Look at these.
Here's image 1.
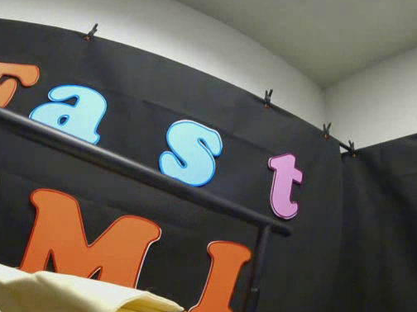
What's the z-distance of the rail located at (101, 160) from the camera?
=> 0.218 m.
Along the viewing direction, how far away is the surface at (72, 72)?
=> 0.798 m.
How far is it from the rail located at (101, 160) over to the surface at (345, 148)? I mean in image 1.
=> 1.319 m.
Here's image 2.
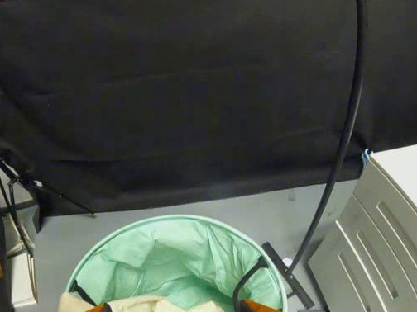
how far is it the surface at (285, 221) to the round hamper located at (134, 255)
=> 0.754 m.
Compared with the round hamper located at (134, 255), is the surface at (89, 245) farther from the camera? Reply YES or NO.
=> YES.
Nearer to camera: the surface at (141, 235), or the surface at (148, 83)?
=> The surface at (141, 235).
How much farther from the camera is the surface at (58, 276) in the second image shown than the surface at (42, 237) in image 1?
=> 0.270 m.
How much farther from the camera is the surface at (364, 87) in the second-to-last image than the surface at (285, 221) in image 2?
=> 0.769 m.
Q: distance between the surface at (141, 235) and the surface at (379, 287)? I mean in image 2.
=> 0.610 m.
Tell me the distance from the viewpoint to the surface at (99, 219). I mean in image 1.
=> 0.697 m.
